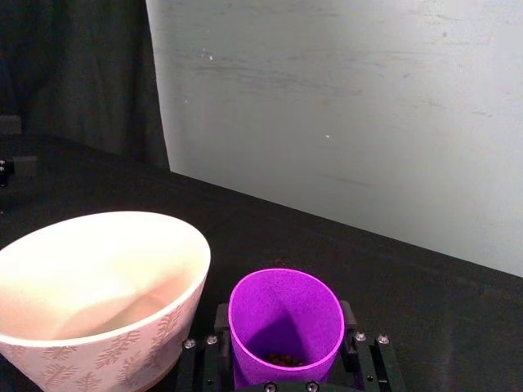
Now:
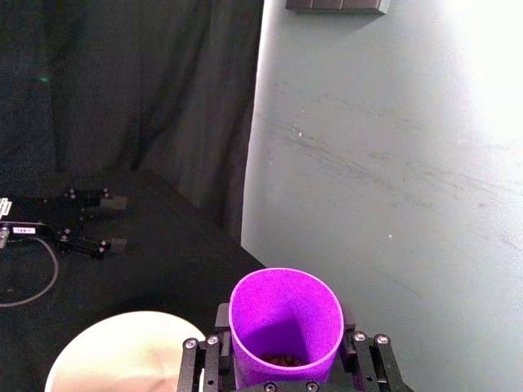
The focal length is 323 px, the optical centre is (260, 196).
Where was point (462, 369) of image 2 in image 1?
[417, 239]
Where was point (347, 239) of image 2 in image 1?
[286, 155]
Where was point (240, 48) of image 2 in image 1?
out of view
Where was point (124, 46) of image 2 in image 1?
out of view
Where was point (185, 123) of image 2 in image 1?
[72, 70]
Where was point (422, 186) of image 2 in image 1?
[347, 75]
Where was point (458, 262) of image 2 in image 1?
[396, 139]
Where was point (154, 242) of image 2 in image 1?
[73, 190]
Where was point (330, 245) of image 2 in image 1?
[270, 167]
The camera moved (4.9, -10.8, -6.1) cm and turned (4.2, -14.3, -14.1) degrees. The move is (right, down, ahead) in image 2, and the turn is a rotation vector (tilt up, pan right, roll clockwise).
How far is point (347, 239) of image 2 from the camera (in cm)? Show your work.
Match in image 1: (286, 155)
Lens distortion: small
With the camera's turn undone = (286, 155) rotated by (-4.2, 14.3, 14.1) degrees = (376, 195)
Disparity in y = 195 - 239 = -44 px
Pixels from centre = 195 - 196 = -1 px
Depth = (focal length * move down - pixels from centre * move ahead) / disparity = (323 * (-10.8) - (-1) * (-6.1)) / (-44) = (-3488.4 - 6.1) / (-44) = -3494.5 / (-44) = 79.4 cm
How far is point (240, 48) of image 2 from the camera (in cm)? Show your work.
Match in image 1: out of view, so can't triangulate
Depth ≈ 87.3 cm
